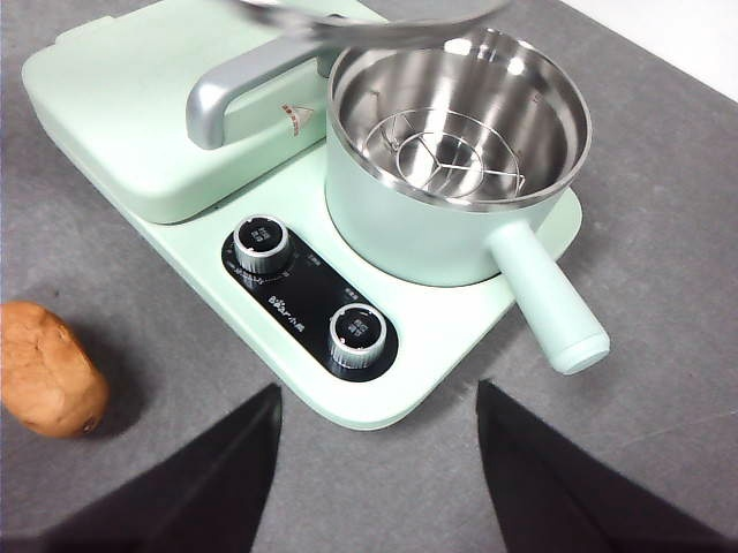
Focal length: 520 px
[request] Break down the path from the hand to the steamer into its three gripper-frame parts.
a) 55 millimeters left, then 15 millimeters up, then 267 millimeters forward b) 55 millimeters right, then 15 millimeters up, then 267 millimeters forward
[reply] b) 55 millimeters right, then 15 millimeters up, then 267 millimeters forward
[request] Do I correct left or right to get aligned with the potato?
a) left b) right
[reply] a) left
